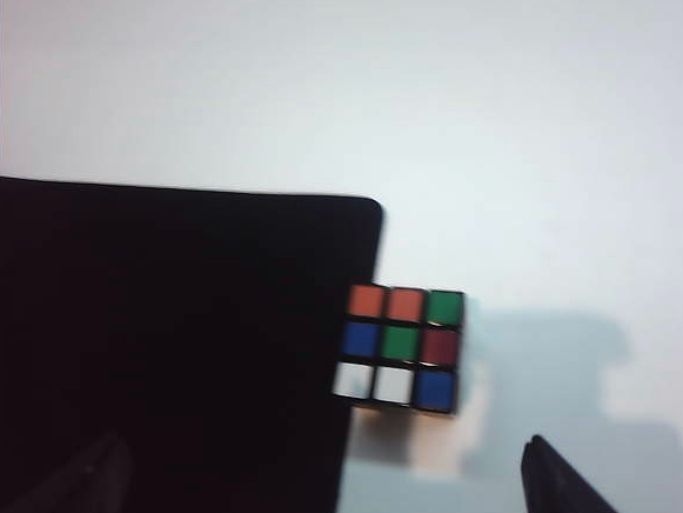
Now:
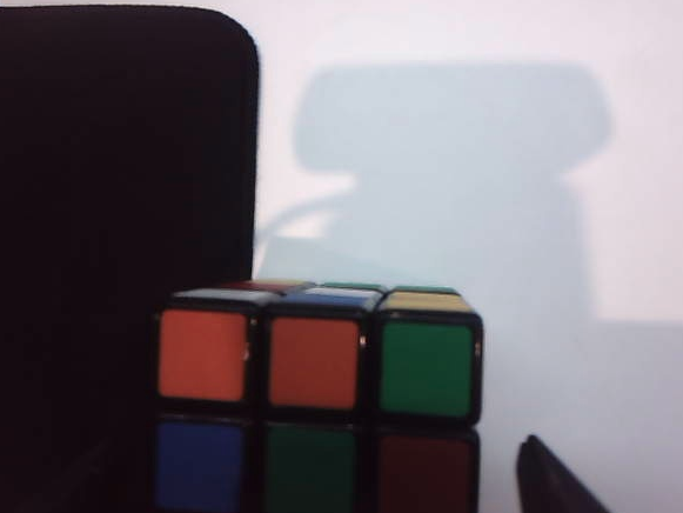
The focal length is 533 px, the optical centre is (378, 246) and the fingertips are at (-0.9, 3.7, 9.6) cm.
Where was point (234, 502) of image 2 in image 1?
[371, 352]
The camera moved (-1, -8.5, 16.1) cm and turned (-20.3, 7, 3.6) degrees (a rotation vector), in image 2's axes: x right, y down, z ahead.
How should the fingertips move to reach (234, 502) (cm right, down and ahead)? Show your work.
Same point in image 1: (371, 352)
Lens distortion: small
With the camera's turn undone = (371, 352) rotated by (20.3, -7, -3.6) degrees = (306, 163)
Shift in y = 163 - 502 = -339 px
Pixels from centre = 163 - 246 = -83 px
Depth = (focal length × move down - pixels from centre × move ahead) / shift = (533 × (-8.5) - (-83) × 16.1) / (-339) = (-4530.5 - (-1336.3)) / (-339) = -3194.2 / (-339) = 9.4 cm
Right of the camera = (x - centre x) × depth / focal length = (234 - 378) × 9.4 / 533 = -2.5 cm
Down from the camera = (y - centre y) × depth / focal length = (502 - 246) × 9.4 / 533 = 4.5 cm
From the fingertips = (right, down, depth) - fingertips = (-2.5, 4.5, 9.4) - (-0.9, 3.7, 9.6) = (-1.6, 0.8, -0.2) cm
Between the fingers? yes
